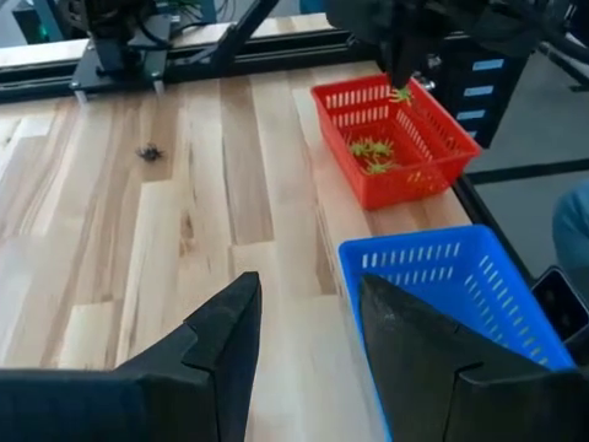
I need to move sideways to line up with the blue basket at pixel 460,295, and the move is thirteen centimetres to the right.
Measured left/right from the fingertips, the black spider at pixel 149,152 sits sixteen centimetres to the left.
Looking down the gripper's axis, the fingertips are behind the blue basket at pixel 460,295 by eighteen centimetres.
To be level with the black spider at pixel 149,152, the gripper must still advance thirty-six centimetres.
